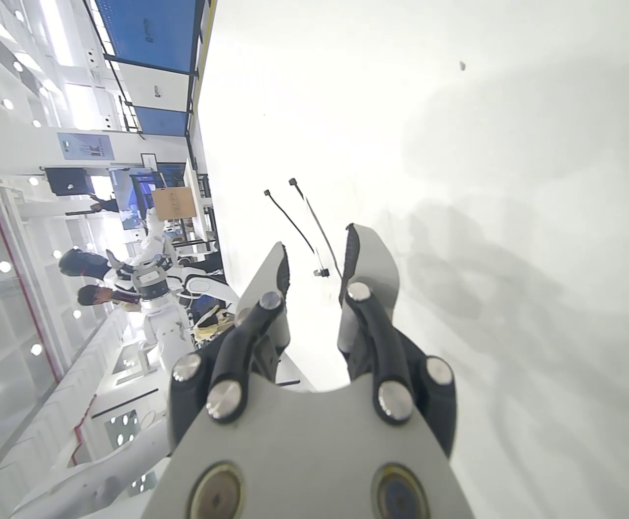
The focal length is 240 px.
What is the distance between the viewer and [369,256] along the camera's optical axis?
98 millimetres

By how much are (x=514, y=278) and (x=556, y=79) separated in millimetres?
76

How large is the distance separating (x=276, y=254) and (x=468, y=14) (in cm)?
13.5

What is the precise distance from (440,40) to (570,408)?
0.174m

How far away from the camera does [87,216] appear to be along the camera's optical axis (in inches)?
163.32

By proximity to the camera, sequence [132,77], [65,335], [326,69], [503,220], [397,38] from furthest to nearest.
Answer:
[65,335] → [132,77] → [326,69] → [397,38] → [503,220]

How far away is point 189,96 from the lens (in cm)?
341.5

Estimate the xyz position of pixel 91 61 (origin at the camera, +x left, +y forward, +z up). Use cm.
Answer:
(356.8, 337.9, 293.1)

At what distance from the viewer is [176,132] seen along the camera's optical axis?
14.206ft

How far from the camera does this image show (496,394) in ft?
0.379

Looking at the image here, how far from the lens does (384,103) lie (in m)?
0.136

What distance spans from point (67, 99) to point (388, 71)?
5993 mm

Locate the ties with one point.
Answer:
(291, 220)

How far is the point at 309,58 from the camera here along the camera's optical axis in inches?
7.31

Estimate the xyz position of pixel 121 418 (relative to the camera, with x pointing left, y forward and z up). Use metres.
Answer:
(3.626, 3.981, -3.126)

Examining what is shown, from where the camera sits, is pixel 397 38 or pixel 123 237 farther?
pixel 123 237

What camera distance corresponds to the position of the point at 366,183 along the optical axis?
0.160 meters

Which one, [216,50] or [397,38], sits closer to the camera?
[397,38]
